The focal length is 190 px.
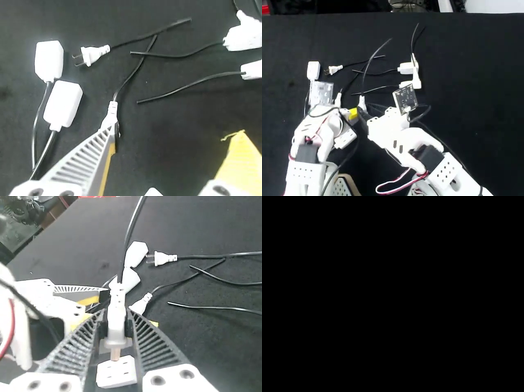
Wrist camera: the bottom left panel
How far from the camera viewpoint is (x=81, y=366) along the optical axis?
8.3 cm

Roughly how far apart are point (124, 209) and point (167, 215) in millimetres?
142

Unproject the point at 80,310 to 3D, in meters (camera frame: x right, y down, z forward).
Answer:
(-0.035, 0.014, 0.137)

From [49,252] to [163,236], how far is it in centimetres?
31.7

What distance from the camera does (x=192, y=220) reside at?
1.182ft

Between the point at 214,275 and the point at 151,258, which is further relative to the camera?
the point at 151,258

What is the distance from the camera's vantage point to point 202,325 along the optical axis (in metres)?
0.235

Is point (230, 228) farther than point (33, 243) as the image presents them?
No

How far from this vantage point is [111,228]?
458 millimetres

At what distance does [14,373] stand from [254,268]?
396 millimetres

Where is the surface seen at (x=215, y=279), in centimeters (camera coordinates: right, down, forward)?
(12.4, -1.6, 26.6)

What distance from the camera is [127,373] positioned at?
0.214m

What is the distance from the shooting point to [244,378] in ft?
0.613

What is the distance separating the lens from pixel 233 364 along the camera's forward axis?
0.198 metres

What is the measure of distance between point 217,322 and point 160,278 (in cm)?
11.3

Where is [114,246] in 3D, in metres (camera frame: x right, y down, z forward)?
(-0.031, -0.100, 0.410)

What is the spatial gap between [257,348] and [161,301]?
0.128 meters

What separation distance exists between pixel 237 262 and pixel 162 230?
0.164 metres

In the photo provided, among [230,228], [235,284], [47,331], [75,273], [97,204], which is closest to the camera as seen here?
[47,331]

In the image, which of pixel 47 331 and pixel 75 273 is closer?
pixel 47 331

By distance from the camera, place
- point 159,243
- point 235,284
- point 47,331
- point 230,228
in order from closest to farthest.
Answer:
point 47,331, point 235,284, point 230,228, point 159,243

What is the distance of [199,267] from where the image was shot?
0.289 metres

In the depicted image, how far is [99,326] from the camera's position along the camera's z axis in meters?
0.115
